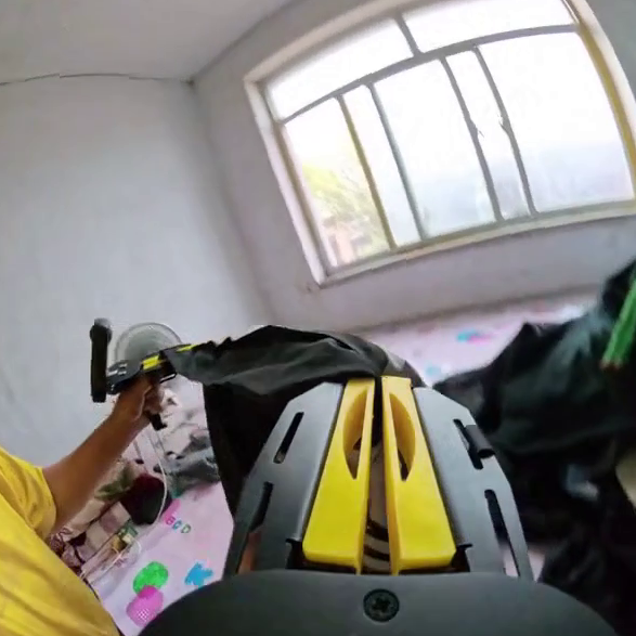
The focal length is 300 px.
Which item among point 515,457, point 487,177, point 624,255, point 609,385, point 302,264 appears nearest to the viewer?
point 609,385

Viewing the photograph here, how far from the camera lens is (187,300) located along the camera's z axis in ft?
7.029

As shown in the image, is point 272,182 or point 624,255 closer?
point 624,255

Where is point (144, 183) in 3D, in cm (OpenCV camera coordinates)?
(-126.4, -98.8, 195.9)

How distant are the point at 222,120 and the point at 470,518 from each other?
3.088m

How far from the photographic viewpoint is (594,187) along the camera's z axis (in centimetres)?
141.2

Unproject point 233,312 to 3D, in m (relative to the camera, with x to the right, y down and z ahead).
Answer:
(-0.686, -0.055, 2.458)

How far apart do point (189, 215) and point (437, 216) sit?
185.8cm

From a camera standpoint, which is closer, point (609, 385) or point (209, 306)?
point (609, 385)

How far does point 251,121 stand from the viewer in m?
2.285

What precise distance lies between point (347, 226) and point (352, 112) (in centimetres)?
93.0

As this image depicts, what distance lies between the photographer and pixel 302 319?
103.24 inches

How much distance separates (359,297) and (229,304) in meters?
1.031

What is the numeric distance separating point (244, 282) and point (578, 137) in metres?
2.769

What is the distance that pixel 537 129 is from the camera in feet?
4.936

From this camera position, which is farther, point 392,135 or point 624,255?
point 392,135

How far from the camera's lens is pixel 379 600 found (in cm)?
3.8

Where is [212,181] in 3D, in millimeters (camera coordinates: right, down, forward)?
(-924, -1179, 2480)

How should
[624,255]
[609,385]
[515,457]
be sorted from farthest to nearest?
[624,255], [515,457], [609,385]

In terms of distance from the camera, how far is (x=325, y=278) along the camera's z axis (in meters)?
2.466

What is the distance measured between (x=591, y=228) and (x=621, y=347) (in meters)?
1.682

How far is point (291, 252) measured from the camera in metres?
2.483

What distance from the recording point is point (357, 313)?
7.758 ft
